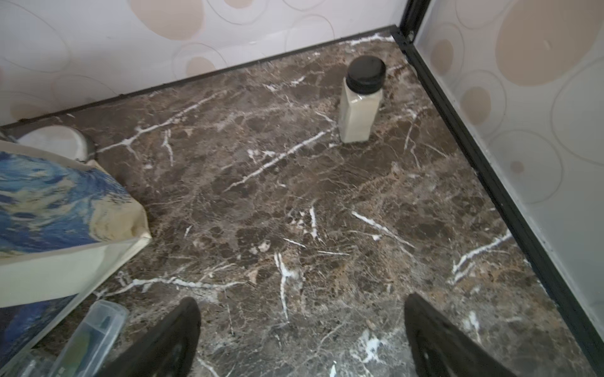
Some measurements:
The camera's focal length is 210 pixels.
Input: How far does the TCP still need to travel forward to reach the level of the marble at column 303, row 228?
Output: That'd be 6.5 inches.
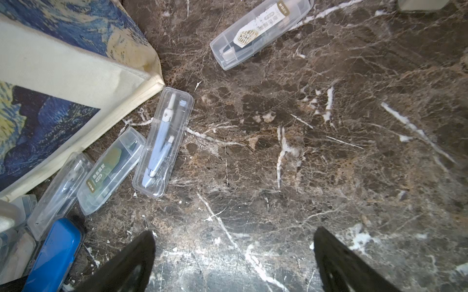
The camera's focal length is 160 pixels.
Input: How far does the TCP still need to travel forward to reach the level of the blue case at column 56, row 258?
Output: That'd be 3.2 inches.
